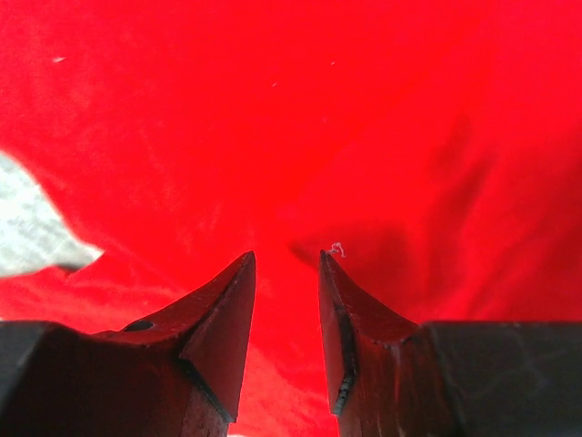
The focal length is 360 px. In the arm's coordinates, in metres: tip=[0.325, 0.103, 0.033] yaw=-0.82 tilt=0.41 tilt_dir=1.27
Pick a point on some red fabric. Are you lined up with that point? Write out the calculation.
Red fabric: pixel (198, 132)
Going straight down, the gripper lands at: (295, 237)
Offset right in the picture ≈ -0.041 m
Offset up in the picture ≈ 0.047 m
Picture right, in the arm's axes = (cos(yaw), sin(yaw)) = (cos(-0.82), sin(-0.82)) = (0.682, -0.731)
Picture up, in the arm's axes = (-sin(yaw), cos(yaw)) = (0.731, 0.682)
Move = offset right × picture right + offset up × picture up = -0.041 × (0.682, -0.731) + 0.047 × (0.731, 0.682) = (0.006, 0.062) m
Goal = tip + move = (0.325, 0.103) + (0.006, 0.062) = (0.331, 0.165) m
Length of the move = √(0.006² + 0.062²) = 0.062 m
Lined up (within 0.02 m)? 0.062 ≥ 0.02, so no
